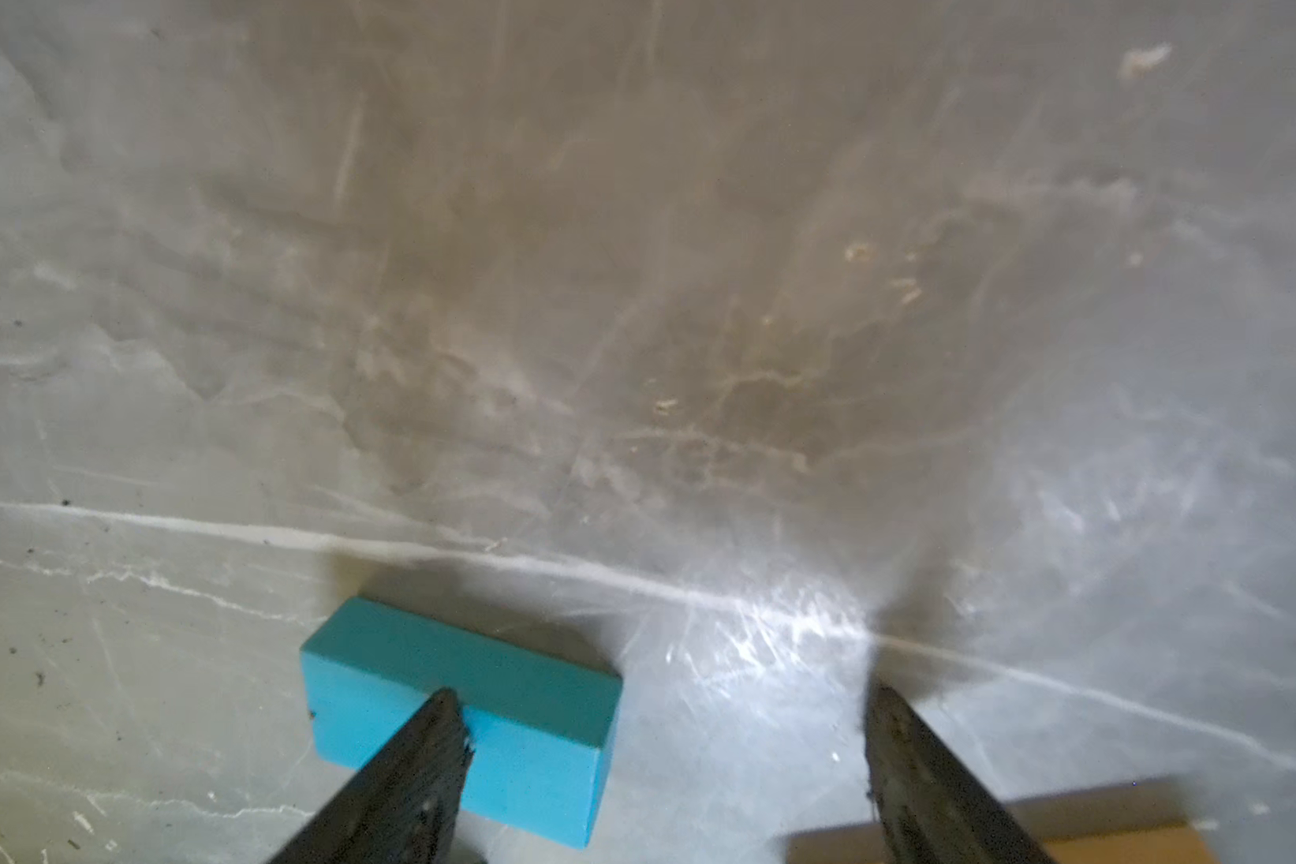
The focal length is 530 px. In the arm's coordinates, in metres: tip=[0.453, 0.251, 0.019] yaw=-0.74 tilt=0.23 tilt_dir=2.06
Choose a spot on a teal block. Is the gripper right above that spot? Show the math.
Teal block: at (379, 658)
Where the gripper would land: (658, 672)
Error right in the picture ~ -0.052 m
Error up in the picture ~ 0.003 m
Picture right, in the arm's axes = (cos(yaw), sin(yaw)) = (cos(-0.74), sin(-0.74)) = (0.738, -0.674)
Picture up, in the arm's axes = (-sin(yaw), cos(yaw)) = (0.674, 0.738)
Move = error right * picture right + error up * picture up = -0.052 * (0.738, -0.674) + 0.003 * (0.674, 0.738) = (-0.036, 0.037) m
Target = tip + move = (0.453, 0.251) + (-0.036, 0.037) = (0.417, 0.288) m
Length of the move = sqrt((-0.036)**2 + 0.037**2) = 0.052 m
Lined up (within 0.02 m)? 0.052 >= 0.02, so no
